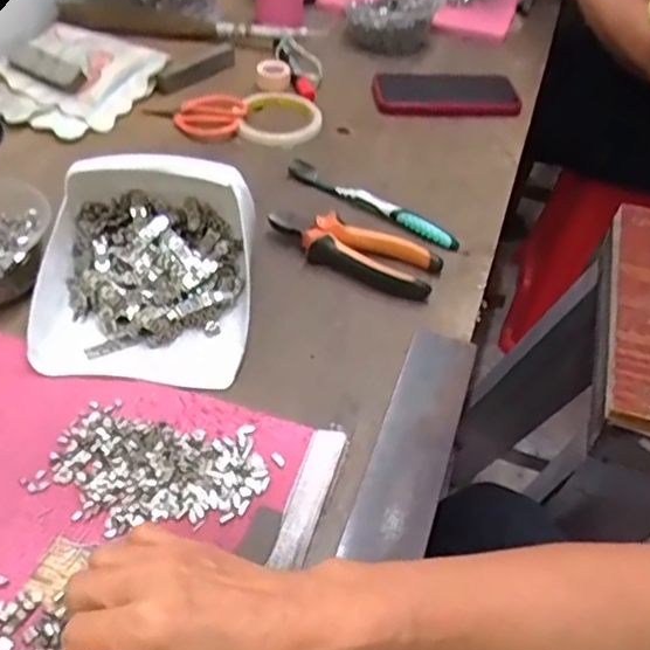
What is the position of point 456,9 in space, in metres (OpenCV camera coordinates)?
(0.187, -0.448, 0.973)

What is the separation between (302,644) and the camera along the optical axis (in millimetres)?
303

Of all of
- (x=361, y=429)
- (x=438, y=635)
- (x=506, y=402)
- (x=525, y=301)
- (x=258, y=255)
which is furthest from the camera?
(x=525, y=301)

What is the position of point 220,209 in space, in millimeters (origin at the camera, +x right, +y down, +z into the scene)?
(-88, -97, 577)

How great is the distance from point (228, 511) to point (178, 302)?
0.174 meters

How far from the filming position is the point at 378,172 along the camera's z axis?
674 millimetres

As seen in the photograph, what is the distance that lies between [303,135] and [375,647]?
52.8 centimetres

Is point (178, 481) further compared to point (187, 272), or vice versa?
point (187, 272)

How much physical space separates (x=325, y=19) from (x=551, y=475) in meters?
0.660

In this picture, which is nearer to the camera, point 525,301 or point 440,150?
point 440,150

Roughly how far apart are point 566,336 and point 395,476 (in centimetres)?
48.1

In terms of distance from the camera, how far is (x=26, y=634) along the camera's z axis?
0.353 metres

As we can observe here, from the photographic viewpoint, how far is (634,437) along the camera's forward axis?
554 millimetres

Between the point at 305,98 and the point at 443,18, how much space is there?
13.08 inches

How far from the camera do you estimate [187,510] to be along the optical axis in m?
0.407

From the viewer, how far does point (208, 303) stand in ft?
1.703

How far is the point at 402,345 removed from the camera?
53.0 centimetres

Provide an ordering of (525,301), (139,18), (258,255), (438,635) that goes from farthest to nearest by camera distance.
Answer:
(525,301) > (139,18) > (258,255) > (438,635)

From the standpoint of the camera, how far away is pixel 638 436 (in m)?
0.552

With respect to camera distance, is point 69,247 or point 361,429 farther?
point 69,247

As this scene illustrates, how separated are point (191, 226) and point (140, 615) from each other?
33.7 cm

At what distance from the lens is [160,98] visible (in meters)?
0.751

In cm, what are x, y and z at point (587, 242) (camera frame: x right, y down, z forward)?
(56.4, -17.7, 147.0)
